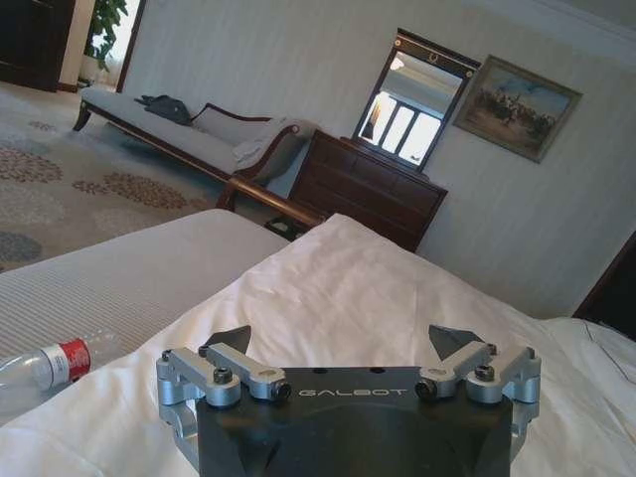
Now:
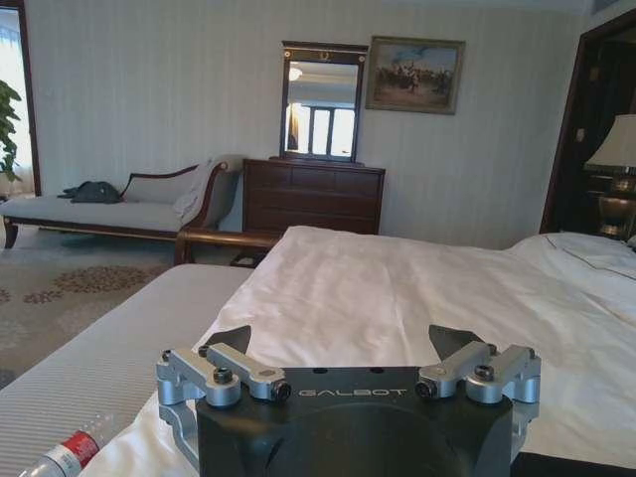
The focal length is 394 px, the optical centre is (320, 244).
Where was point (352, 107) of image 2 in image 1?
[439, 118]
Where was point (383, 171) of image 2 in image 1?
[444, 192]
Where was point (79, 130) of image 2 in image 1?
[176, 45]
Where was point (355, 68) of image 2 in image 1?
[459, 80]
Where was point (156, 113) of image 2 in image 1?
[252, 55]
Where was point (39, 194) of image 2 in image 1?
[119, 90]
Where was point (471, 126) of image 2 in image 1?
[551, 181]
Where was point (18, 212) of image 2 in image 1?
[95, 100]
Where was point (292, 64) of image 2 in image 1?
[398, 54]
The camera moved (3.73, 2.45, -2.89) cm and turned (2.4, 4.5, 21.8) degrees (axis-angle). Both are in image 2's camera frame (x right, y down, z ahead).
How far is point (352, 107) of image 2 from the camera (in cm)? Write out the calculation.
Match in image 1: (439, 118)
Lens distortion: small
Without the rotation = (439, 118) rotated by (-2.4, -4.5, -21.8) degrees = (355, 109)
Disparity in x = 355 - 352 = 3 px, too small to triangulate
Depth by eye: about 348.9 cm
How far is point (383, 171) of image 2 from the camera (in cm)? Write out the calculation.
Match in image 1: (444, 192)
Lens distortion: small
Without the rotation = (444, 192) rotated by (-2.4, -4.5, -21.8) degrees = (387, 174)
Disparity in x = 387 - 383 = 4 px, too small to triangulate
Depth by eye: about 317.8 cm
